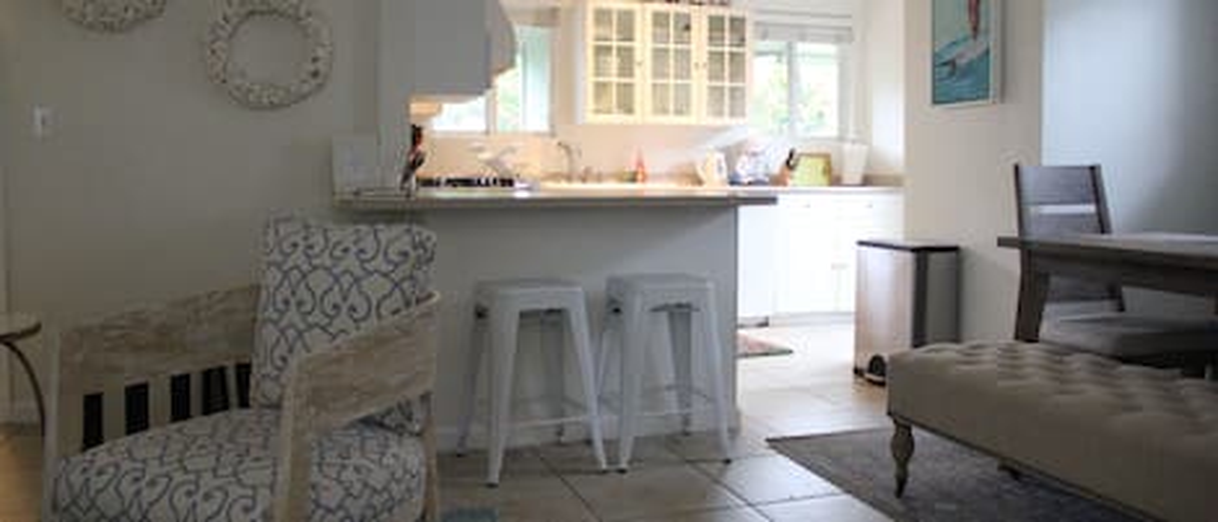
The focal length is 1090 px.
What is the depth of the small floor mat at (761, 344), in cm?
571.9
